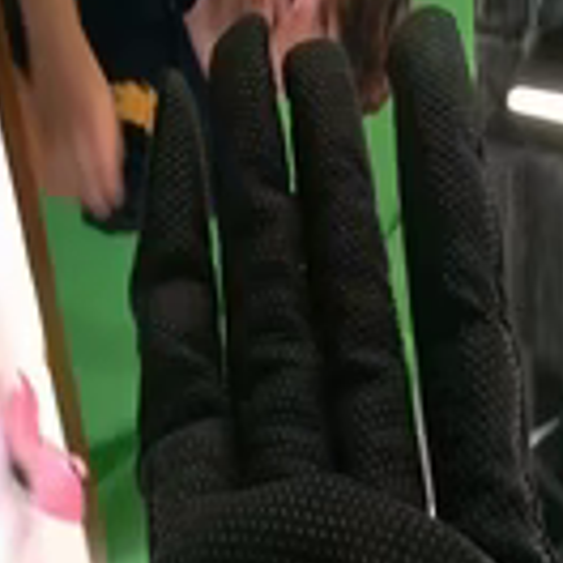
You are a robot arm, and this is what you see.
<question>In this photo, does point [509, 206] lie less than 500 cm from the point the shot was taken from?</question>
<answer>Yep</answer>
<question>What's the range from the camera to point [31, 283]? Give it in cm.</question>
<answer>The camera is 43.8 cm from point [31, 283].</answer>
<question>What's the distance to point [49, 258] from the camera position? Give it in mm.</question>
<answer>489 mm or so.</answer>
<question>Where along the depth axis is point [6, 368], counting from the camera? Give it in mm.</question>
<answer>Around 371 mm.</answer>
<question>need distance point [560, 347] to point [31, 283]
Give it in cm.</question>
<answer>The distance is about 270.7 cm.</answer>
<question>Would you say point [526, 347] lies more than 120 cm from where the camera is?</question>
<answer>Yep</answer>
